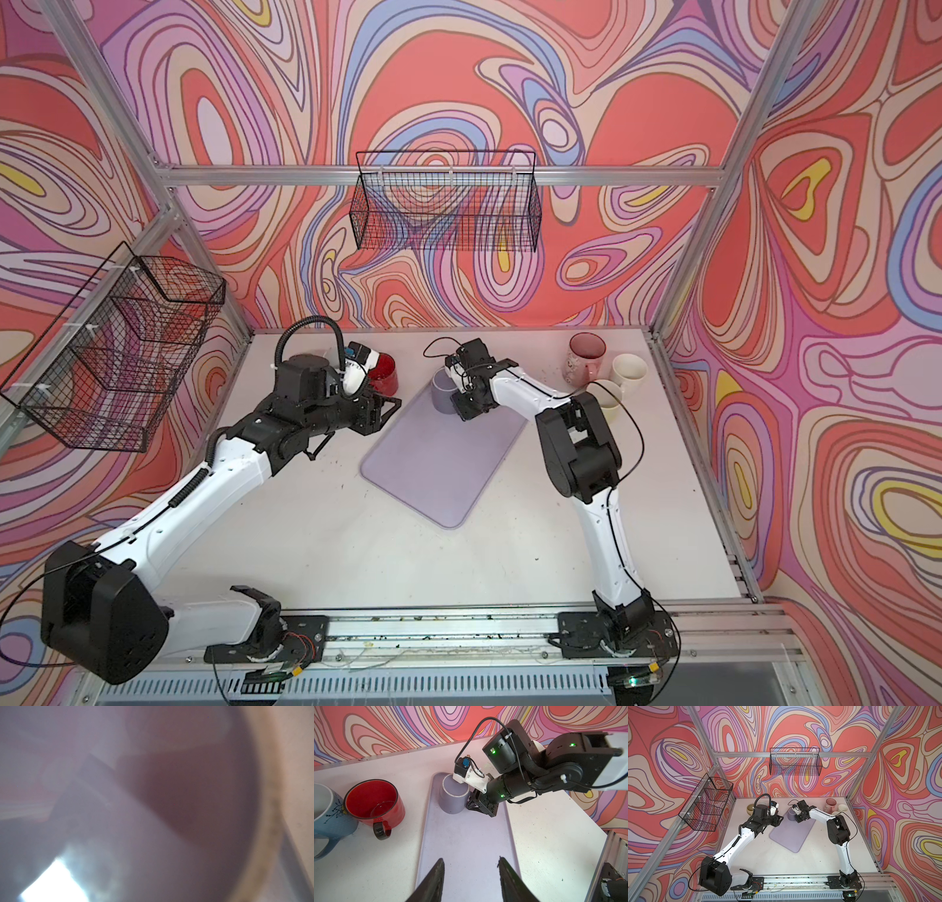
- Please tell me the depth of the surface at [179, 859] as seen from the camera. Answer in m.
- About 0.105 m from the camera.
